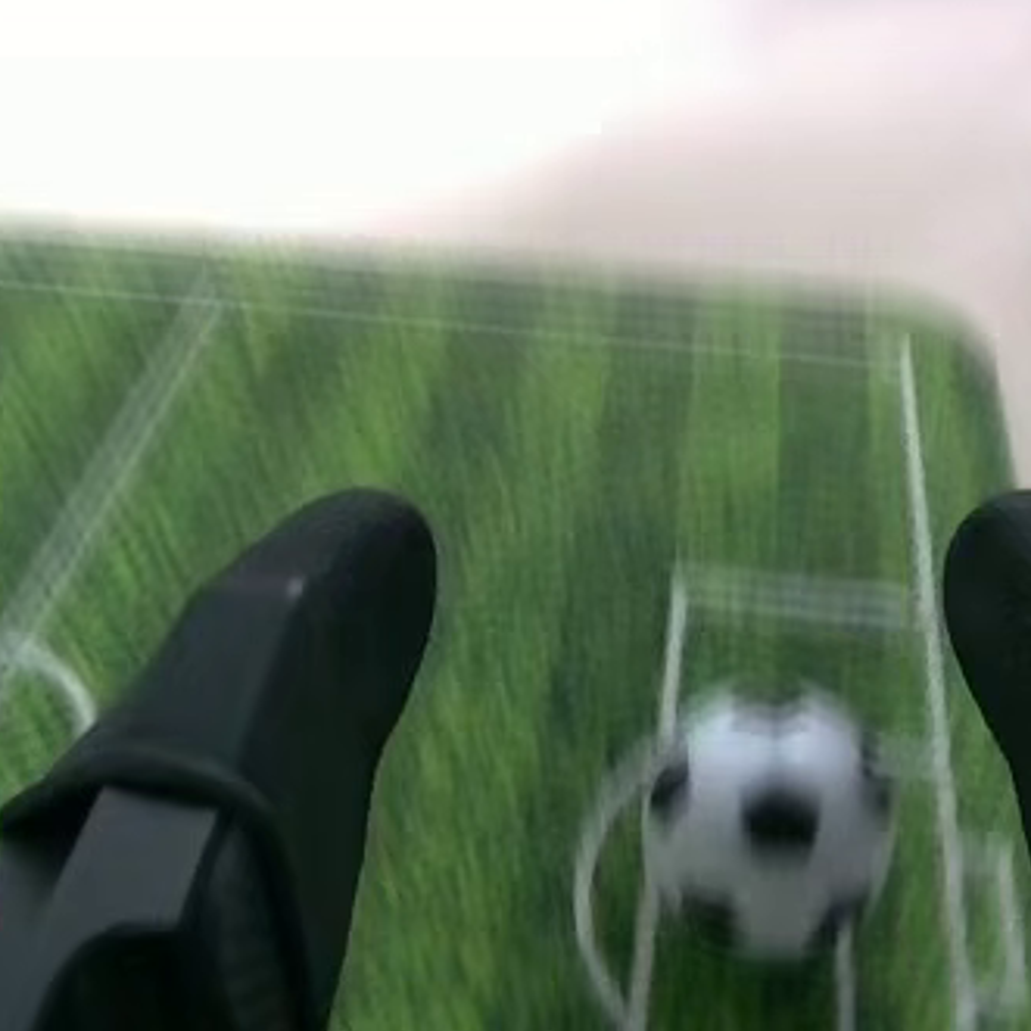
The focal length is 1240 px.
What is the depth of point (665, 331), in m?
0.194
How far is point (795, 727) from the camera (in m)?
0.116
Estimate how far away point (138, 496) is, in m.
0.170
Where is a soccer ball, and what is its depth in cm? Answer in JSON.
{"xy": [770, 795], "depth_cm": 11.2}
